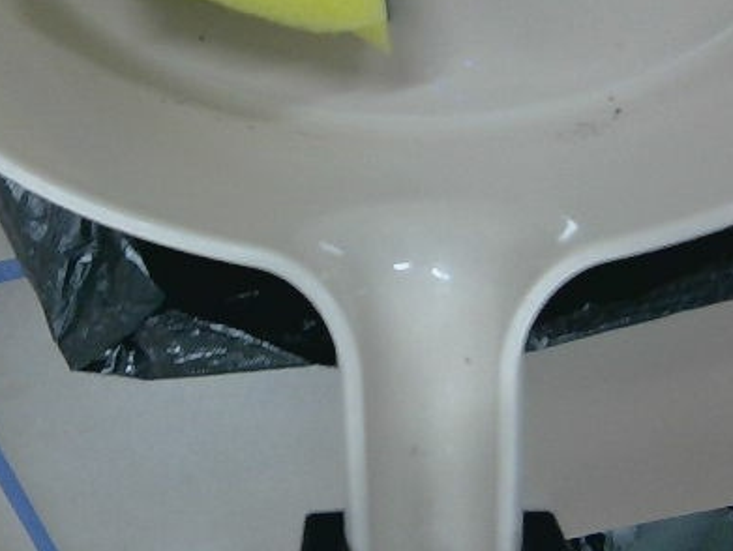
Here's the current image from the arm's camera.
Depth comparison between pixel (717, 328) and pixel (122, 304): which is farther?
Pixel (717, 328)

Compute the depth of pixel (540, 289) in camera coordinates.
~14.7 cm

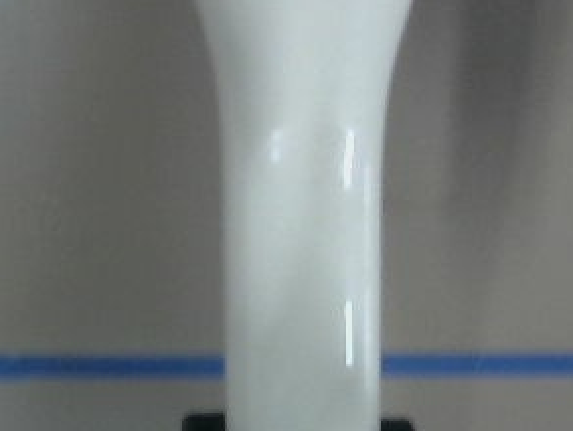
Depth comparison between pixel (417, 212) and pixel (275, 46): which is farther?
Pixel (417, 212)

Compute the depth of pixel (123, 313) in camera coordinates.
~30.5 cm

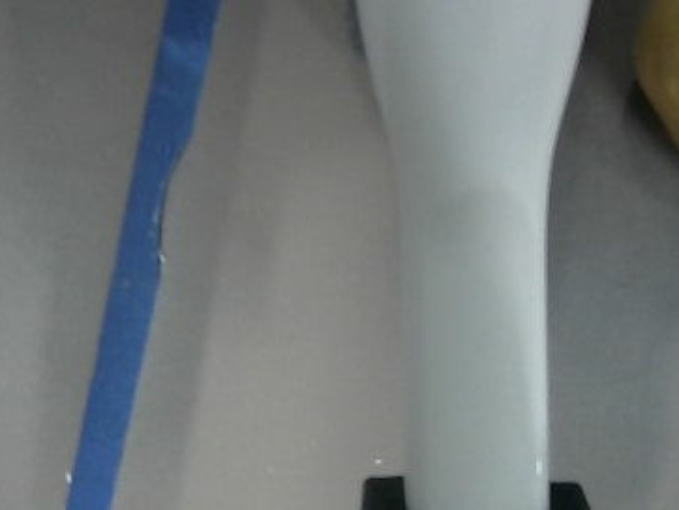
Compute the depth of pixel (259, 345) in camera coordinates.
~20.2 cm

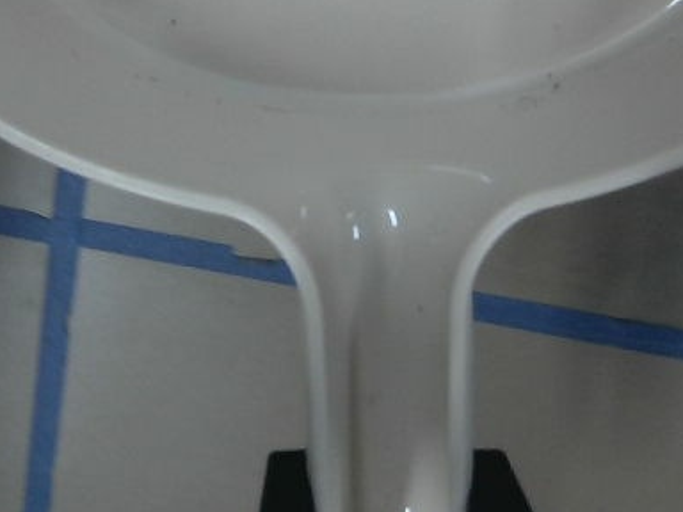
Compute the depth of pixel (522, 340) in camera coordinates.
~26.7 cm

